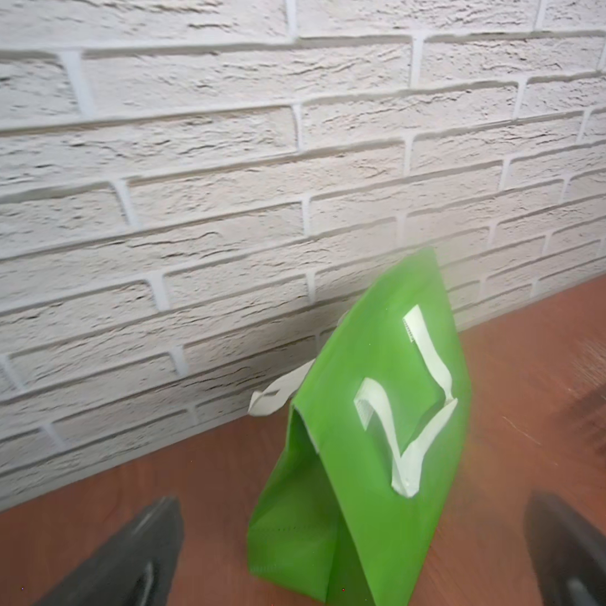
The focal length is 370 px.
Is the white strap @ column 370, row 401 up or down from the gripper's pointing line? down
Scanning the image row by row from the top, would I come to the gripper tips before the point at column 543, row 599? yep
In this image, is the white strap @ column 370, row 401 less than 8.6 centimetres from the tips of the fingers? nope
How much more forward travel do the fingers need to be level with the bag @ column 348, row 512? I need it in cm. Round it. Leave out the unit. 9
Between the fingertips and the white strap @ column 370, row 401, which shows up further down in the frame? the fingertips
